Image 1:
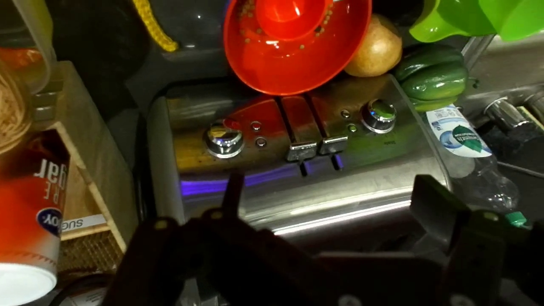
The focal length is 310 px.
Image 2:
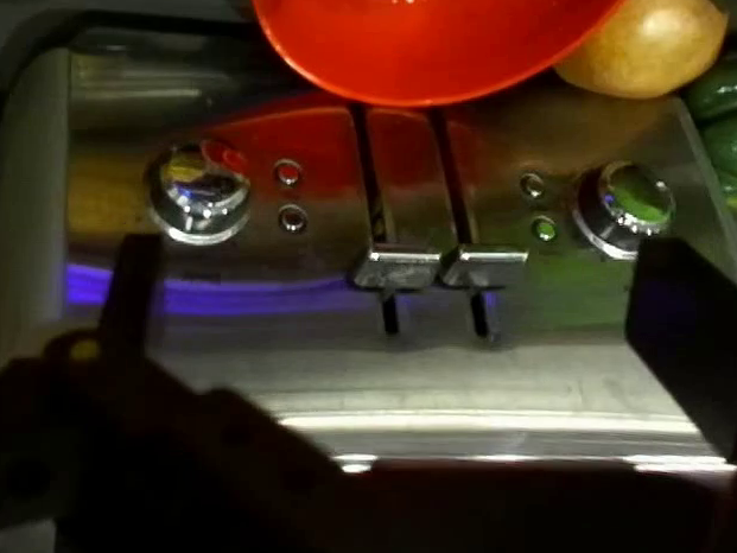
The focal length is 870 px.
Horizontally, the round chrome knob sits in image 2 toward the left.
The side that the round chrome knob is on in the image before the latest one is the right.
